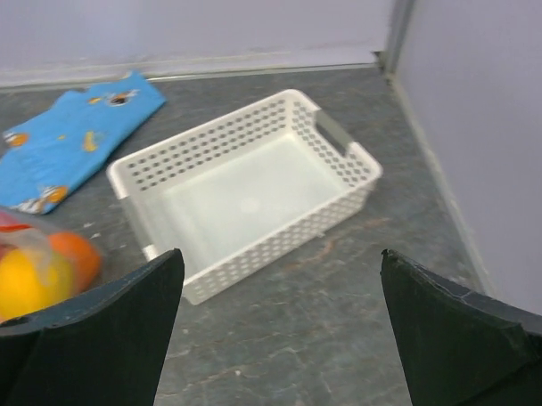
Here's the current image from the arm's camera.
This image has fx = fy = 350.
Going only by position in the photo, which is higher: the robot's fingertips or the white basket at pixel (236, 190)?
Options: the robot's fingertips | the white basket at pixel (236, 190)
the white basket at pixel (236, 190)
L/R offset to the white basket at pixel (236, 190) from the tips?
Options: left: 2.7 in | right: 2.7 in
left: 2.7 in
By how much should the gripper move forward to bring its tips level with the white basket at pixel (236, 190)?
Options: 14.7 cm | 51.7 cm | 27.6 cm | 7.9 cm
27.6 cm
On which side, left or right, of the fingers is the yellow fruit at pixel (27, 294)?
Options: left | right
left
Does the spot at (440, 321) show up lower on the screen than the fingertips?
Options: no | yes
yes
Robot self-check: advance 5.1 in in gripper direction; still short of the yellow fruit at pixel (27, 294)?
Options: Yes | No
No
